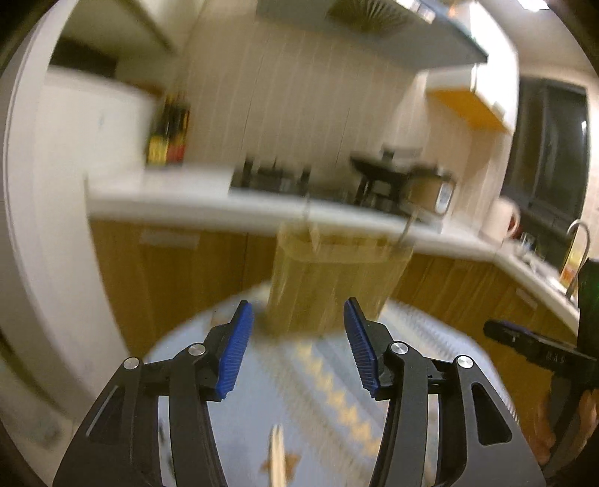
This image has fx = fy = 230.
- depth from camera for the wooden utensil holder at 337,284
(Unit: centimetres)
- approximately 28.0 cm
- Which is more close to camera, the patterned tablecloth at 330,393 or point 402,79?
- the patterned tablecloth at 330,393
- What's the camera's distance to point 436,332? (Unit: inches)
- approximately 14.9 in
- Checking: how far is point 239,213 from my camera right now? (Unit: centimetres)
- approximately 45.7 cm
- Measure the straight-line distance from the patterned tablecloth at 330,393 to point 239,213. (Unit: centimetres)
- approximately 36.6 cm
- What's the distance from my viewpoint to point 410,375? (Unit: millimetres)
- approximately 62 mm
